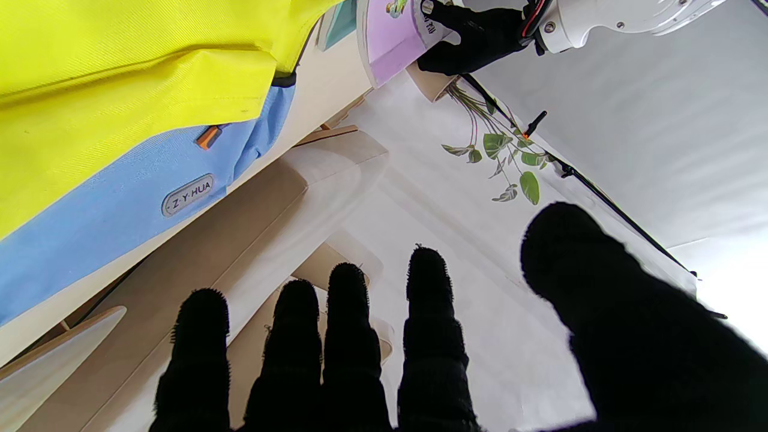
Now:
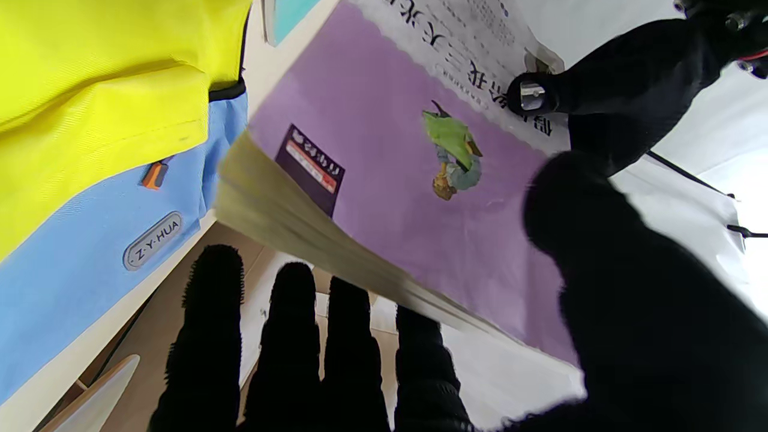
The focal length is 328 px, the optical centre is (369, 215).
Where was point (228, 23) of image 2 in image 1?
[300, 24]
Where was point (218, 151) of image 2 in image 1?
[259, 130]
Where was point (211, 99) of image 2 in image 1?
[272, 84]
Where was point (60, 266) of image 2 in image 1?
[117, 195]
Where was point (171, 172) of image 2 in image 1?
[222, 138]
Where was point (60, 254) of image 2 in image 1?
[121, 184]
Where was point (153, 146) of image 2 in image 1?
[220, 111]
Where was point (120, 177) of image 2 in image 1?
[185, 131]
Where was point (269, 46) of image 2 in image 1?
[318, 50]
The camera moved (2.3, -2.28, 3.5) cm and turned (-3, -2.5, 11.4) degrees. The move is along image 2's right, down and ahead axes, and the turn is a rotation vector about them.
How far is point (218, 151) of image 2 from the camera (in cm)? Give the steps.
In image 1: (259, 130)
Lens distortion: small
Without the rotation = (259, 130) rotated by (3, 2.5, -11.4) degrees = (257, 135)
Parallax in x = 257 - 218 = 39 px
Pixels from centre = 257 - 369 = -112 px
Depth = (focal length * move right - pixels from centre * move ahead) / parallax = (328 * 2.3 - (-112) * 3.5) / 39 = (754.4 - (-392)) / 39 = 1146.4 / 39 = 29.4 cm
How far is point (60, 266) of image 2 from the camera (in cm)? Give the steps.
In image 1: (117, 195)
Lens distortion: small
Without the rotation = (117, 195) rotated by (3, 2.5, -11.4) degrees = (138, 226)
Parallax in x = 138 - 60 = 78 px
Pixels from centre = 138 - 369 = -231 px
Depth = (focal length * move right - pixels from centre * move ahead) / parallax = (328 * 2.3 - (-231) * 3.5) / 78 = (754.4 - (-808.5)) / 78 = 1562.9 / 78 = 20.0 cm
